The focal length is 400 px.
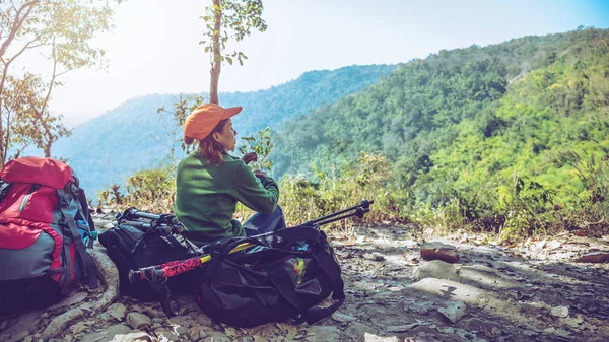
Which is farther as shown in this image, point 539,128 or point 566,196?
point 539,128

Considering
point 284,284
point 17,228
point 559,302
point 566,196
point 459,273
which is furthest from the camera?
point 566,196

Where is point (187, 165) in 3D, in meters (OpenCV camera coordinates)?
(-0.75, -0.03, 2.54)

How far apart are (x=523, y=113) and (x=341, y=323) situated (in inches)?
2034

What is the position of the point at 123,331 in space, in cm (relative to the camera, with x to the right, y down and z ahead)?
(-96, 85, 211)

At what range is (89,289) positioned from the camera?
91.0 inches

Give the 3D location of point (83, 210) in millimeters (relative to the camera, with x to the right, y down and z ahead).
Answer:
(-1440, 258, 2592)

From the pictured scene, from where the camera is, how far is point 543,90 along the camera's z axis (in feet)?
160

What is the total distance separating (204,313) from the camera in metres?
2.35

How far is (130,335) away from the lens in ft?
6.72

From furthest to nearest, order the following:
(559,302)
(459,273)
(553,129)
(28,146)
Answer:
1. (553,129)
2. (28,146)
3. (459,273)
4. (559,302)

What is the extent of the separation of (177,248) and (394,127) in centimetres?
7000

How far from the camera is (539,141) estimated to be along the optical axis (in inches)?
1490

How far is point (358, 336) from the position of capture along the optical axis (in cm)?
231

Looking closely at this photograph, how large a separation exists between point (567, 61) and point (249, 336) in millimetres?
62835

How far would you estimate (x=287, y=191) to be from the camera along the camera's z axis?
615 cm

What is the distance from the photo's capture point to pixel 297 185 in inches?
243

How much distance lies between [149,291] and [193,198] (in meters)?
0.61

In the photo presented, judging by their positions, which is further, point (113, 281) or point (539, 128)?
point (539, 128)

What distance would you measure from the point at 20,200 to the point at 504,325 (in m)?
2.86

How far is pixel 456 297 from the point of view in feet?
9.31

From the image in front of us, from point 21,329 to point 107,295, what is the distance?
0.42 m

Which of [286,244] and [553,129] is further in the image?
[553,129]
